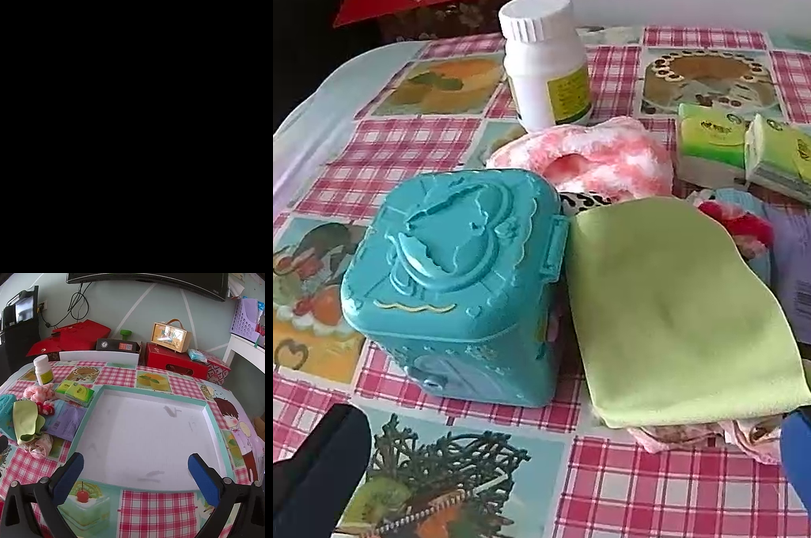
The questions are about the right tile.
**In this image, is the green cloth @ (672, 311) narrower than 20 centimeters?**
yes

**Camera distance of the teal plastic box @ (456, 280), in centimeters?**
The camera is 16.1 centimeters from the teal plastic box @ (456, 280).

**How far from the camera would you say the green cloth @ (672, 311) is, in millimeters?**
The camera is 178 millimeters from the green cloth @ (672, 311).

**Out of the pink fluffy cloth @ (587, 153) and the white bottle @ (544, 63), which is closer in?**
The pink fluffy cloth is closer.

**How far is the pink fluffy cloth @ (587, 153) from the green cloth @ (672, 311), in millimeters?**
About 104 millimeters apart.

